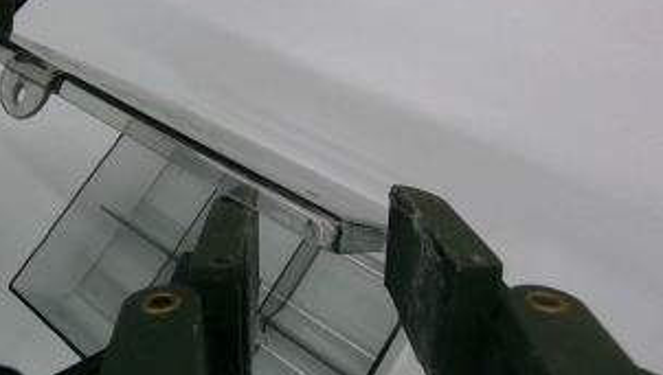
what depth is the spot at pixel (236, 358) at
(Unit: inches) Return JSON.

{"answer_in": 2.8}

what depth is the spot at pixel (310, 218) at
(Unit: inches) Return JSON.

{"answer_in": 3.4}

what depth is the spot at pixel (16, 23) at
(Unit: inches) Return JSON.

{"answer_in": 15.6}

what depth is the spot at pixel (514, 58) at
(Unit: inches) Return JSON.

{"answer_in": 10.9}

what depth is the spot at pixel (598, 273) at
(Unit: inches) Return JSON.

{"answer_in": 8.8}

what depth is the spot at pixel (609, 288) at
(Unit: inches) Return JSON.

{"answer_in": 8.7}

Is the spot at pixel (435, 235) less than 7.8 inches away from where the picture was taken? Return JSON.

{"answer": true}

